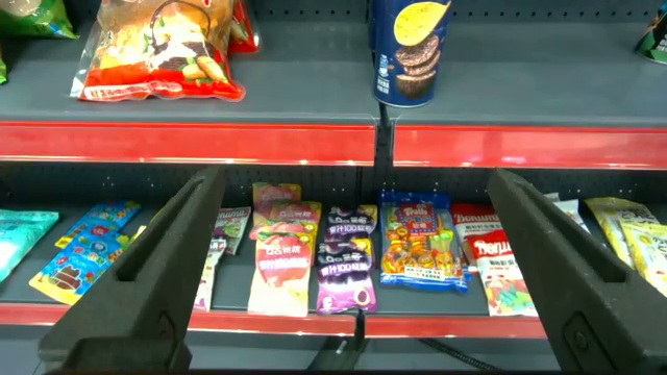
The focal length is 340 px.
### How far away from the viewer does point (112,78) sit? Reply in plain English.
The range from the camera to point (112,78) is 14.3 inches.

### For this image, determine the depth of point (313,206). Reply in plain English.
From where the picture was taken, point (313,206) is about 30.6 inches away.

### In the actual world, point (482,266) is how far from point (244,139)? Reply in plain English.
Straight-line distance, point (482,266) to point (244,139): 20.9 inches.

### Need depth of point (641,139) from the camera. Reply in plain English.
The distance between the camera and point (641,139) comes out to 12.8 inches.

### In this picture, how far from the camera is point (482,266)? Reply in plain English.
Point (482,266) appears at a camera distance of 26.1 inches.

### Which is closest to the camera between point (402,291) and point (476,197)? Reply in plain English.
Of the two, point (402,291) and point (476,197), the one nearest the camera is point (402,291).

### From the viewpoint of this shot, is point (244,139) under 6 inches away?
no

